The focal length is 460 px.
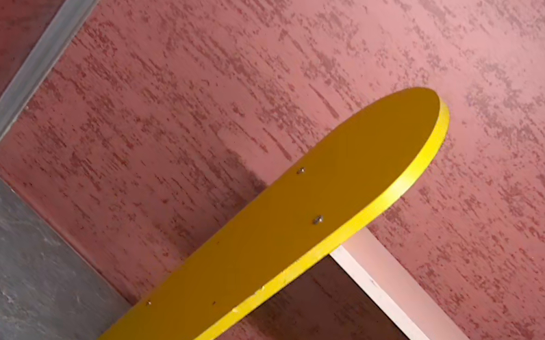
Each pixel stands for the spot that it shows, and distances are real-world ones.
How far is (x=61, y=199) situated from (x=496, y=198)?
0.688 meters

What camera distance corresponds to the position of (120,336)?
0.602 meters

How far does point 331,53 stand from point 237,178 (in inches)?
8.64

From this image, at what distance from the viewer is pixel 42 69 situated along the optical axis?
27.02 inches

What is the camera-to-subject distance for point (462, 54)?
0.744m

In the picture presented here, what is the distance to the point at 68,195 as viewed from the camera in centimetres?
77.8

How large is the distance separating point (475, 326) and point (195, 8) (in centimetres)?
65.8

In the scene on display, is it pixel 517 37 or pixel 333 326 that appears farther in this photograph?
pixel 333 326

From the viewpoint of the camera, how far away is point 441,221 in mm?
813

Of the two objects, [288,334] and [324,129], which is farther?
[288,334]

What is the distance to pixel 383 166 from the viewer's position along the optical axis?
44.3 cm

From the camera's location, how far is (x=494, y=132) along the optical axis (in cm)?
77.7

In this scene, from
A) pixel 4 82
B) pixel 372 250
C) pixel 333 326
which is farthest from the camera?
pixel 333 326

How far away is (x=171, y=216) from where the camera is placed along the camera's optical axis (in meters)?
0.797

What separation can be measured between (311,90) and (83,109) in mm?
361

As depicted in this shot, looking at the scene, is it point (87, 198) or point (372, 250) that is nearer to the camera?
point (372, 250)

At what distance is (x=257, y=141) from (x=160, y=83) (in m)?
0.176

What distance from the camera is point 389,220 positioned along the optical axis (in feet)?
2.661

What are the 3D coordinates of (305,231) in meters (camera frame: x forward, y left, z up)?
(0.454, -0.025, -0.055)

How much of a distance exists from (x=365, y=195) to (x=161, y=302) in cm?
30.7

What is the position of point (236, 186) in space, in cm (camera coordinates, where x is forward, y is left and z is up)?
(78.5, 6.5, -2.7)

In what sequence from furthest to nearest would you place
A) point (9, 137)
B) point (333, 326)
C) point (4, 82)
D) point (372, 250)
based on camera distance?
1. point (333, 326)
2. point (9, 137)
3. point (4, 82)
4. point (372, 250)

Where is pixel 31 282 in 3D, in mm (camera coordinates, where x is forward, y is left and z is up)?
(634, 367, -162)
